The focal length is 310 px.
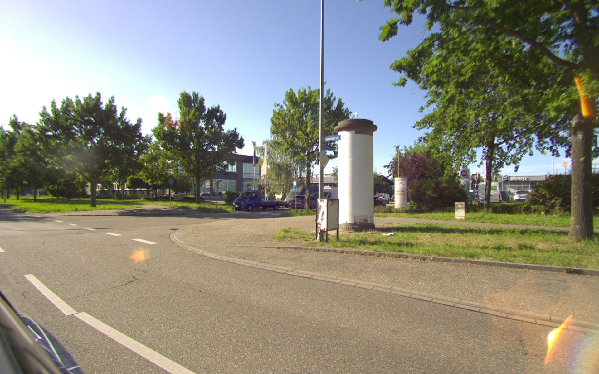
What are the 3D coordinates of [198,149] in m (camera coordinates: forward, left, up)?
(31.99, 9.86, 3.69)

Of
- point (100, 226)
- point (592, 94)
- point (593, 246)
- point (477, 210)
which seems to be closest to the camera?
point (592, 94)

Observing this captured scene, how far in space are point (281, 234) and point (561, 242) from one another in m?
8.12

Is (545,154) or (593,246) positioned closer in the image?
(593,246)

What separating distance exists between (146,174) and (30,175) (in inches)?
668

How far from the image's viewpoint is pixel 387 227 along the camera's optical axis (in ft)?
42.2

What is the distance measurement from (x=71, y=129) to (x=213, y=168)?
13.8 metres

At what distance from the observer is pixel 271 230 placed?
13.0 metres

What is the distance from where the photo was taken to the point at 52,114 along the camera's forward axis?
28557 mm

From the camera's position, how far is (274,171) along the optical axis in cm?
4380

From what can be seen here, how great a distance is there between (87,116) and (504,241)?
108 ft

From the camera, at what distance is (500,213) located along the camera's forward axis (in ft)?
54.2

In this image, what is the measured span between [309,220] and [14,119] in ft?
191

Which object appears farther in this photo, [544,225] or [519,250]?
[544,225]

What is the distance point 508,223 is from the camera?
13.7 metres

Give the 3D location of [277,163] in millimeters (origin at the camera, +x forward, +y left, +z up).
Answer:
(44198, 2529, 3158)

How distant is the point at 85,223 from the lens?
1842 centimetres

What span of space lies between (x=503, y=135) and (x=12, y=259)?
62.8 ft

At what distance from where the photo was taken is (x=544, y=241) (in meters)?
8.17

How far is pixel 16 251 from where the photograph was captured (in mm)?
8732

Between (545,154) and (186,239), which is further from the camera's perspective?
(545,154)

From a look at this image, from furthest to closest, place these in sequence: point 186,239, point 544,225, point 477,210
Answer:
point 477,210 → point 544,225 → point 186,239

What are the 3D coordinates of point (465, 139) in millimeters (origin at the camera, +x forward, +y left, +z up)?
(17152, -9400, 2472)
